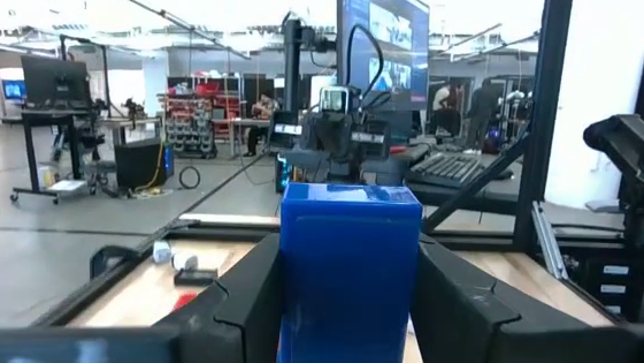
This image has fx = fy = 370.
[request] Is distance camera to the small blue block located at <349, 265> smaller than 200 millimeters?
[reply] yes
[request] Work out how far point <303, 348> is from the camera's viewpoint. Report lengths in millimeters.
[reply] 96 millimeters
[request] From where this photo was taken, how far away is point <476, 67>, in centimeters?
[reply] 477.1 centimeters
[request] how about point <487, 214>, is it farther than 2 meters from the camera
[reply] no
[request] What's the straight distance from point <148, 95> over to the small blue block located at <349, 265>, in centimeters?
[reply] 529.6 centimeters
